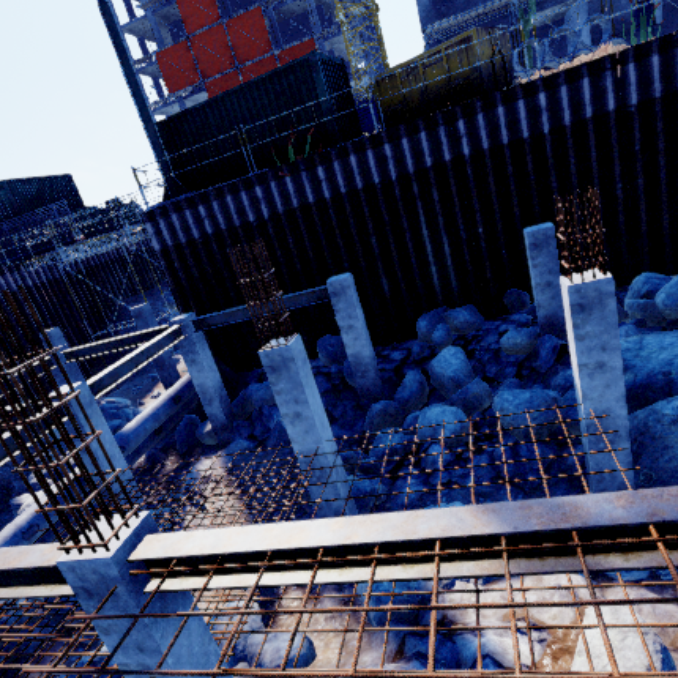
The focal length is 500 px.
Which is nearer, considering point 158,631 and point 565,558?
point 565,558

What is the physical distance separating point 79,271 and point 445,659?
29712 mm

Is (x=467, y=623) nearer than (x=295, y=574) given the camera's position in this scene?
No

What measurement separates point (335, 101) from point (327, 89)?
557 millimetres

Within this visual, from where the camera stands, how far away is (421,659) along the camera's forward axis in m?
6.53

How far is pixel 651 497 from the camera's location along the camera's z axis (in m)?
3.25

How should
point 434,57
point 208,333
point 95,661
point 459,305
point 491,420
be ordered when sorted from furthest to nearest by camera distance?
point 208,333 > point 459,305 > point 434,57 > point 491,420 > point 95,661

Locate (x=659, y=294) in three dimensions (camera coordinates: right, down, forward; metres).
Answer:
(6.88, -0.93, 11.03)

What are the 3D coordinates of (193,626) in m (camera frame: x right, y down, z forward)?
(-1.45, 2.87, 4.81)

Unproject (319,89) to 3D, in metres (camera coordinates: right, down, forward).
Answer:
(-0.59, -7.16, 15.10)

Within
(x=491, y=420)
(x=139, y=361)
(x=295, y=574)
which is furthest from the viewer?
(x=139, y=361)

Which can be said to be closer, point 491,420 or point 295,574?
point 295,574

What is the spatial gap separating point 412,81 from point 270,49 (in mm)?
40025

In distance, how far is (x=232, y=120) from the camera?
16375mm

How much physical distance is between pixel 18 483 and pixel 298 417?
42.0ft

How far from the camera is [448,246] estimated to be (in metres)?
14.8

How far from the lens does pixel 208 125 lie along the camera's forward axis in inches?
658

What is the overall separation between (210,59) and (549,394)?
51952mm

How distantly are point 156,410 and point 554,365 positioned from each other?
38.0 ft

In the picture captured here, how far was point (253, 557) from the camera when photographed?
4.08 m

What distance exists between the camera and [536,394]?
10.5 meters

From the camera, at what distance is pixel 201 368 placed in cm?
1514

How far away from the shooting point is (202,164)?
1730 cm
